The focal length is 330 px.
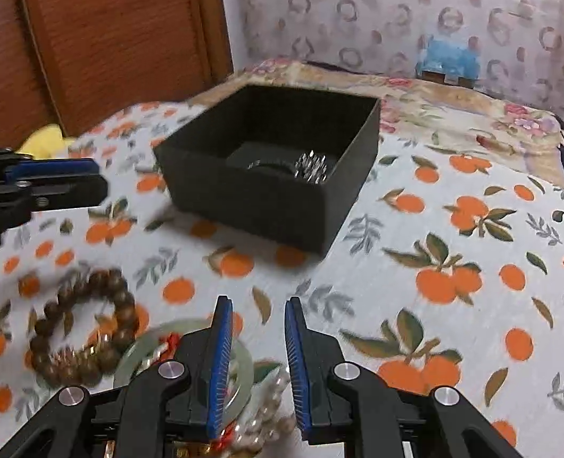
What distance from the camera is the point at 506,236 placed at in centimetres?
19.7

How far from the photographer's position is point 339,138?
273 mm

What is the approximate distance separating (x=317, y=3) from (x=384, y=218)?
2.062 meters

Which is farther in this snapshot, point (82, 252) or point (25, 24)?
point (25, 24)

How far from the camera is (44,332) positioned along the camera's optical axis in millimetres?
168

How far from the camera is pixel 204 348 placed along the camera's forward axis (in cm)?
8.9

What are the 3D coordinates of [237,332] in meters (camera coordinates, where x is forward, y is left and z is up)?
(0.170, 0.024, -0.056)

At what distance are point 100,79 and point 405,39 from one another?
5.570 ft

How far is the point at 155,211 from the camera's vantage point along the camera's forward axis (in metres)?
0.252

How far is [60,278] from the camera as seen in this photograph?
20.4 cm

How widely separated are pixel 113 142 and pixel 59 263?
20.4 cm

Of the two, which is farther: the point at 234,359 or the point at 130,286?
the point at 130,286

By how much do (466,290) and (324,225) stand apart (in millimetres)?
97

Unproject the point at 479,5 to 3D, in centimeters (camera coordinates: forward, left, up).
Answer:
(128.1, -115.6, 125.9)

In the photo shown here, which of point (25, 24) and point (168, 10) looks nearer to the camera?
point (25, 24)

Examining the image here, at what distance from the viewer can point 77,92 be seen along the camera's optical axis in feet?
2.568

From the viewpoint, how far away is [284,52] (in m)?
2.047

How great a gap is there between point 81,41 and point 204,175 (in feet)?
3.040

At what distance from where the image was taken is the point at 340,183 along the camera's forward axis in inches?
7.28

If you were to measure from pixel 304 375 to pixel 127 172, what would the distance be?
0.290m

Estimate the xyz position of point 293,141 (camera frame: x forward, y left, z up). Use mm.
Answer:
(296, -11, 81)

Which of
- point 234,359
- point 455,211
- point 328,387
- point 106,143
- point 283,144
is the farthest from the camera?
point 106,143

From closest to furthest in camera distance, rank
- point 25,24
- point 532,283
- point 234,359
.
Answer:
point 234,359
point 532,283
point 25,24
